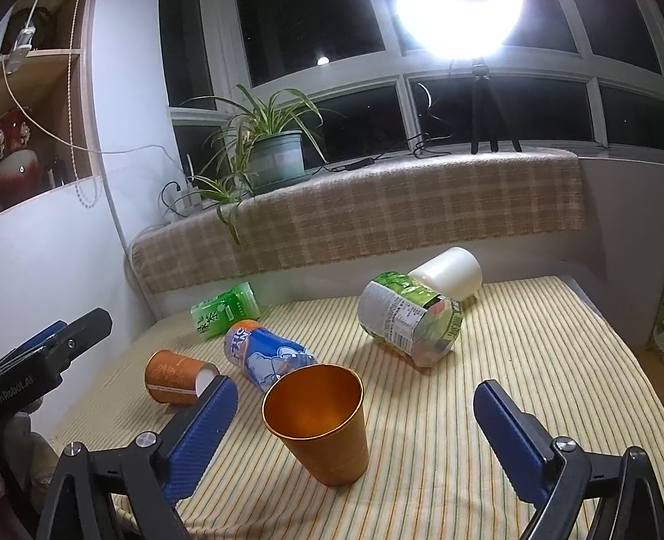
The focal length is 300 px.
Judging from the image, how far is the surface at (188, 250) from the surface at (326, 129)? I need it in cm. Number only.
86.7
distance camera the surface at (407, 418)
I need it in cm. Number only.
24.4
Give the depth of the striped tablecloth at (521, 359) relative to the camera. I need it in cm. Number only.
26.3
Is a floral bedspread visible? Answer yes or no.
no
